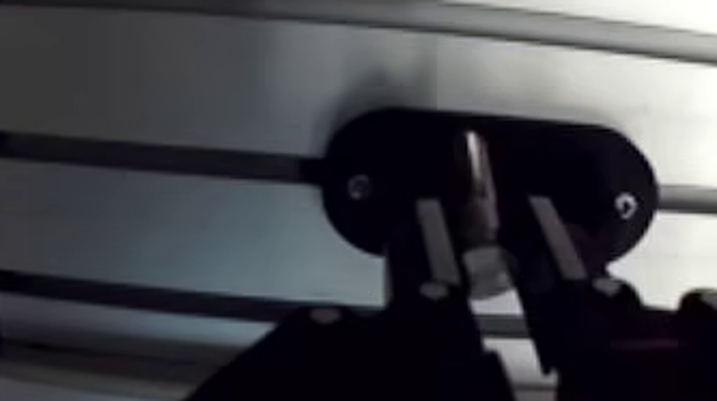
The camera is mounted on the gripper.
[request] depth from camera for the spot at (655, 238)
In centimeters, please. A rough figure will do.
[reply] 26
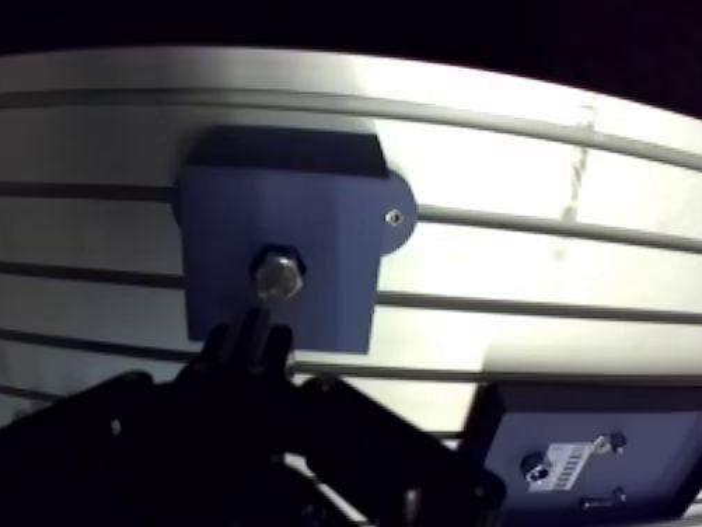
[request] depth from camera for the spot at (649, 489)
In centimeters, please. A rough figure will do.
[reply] 37
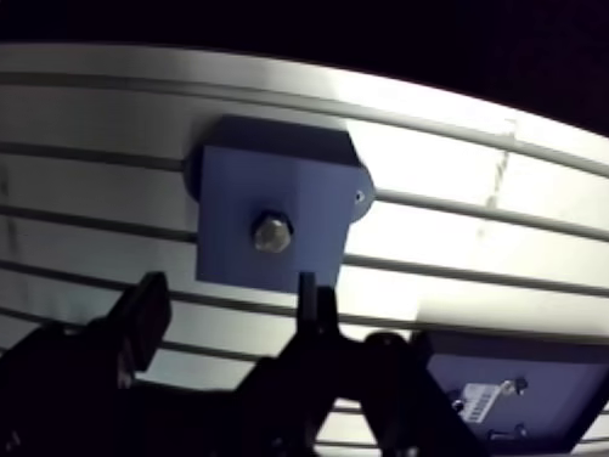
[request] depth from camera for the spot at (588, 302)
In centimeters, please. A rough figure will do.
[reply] 33
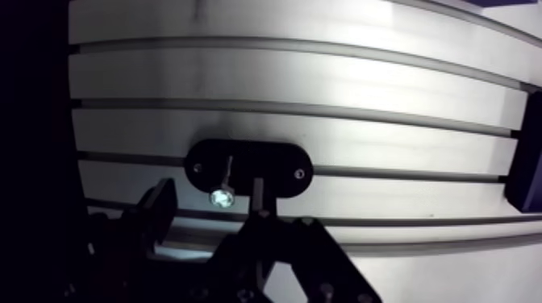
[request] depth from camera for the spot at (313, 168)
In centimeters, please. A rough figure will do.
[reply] 25
